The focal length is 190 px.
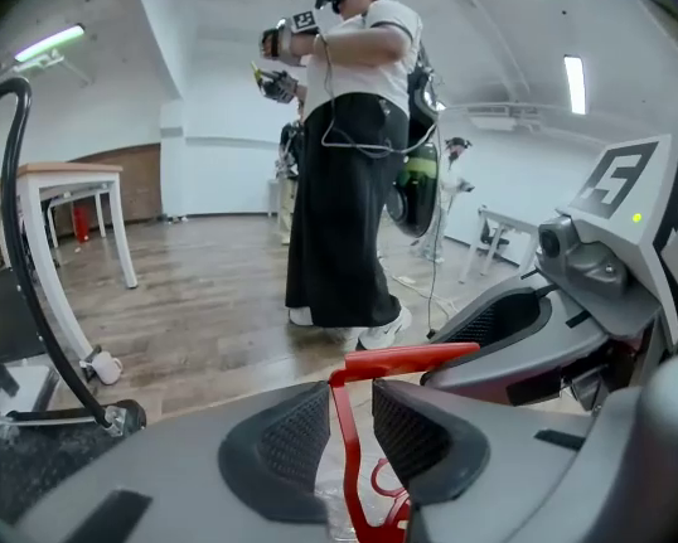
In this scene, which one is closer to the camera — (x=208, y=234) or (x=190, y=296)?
(x=190, y=296)

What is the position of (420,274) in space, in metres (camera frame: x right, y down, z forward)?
(0.806, 0.019, 1.804)

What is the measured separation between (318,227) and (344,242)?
0.096 metres

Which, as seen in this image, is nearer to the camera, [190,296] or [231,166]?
[190,296]

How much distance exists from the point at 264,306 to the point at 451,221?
4829mm

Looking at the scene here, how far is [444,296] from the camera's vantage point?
1402 millimetres

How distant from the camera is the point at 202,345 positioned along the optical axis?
25.96 inches

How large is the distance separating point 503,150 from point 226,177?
569.1cm

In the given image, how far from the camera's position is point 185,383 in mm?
492

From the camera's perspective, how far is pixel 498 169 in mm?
3158

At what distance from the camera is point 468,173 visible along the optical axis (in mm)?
3741

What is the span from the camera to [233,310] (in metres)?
0.904

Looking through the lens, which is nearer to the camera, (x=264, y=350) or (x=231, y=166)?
(x=264, y=350)

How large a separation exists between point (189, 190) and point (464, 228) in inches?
229.71

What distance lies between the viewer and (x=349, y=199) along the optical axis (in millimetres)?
533

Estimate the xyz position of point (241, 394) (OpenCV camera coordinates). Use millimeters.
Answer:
(-320, 394, 510)

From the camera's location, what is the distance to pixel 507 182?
3054 mm

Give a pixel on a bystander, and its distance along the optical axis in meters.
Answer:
(347, 153), 0.486 meters
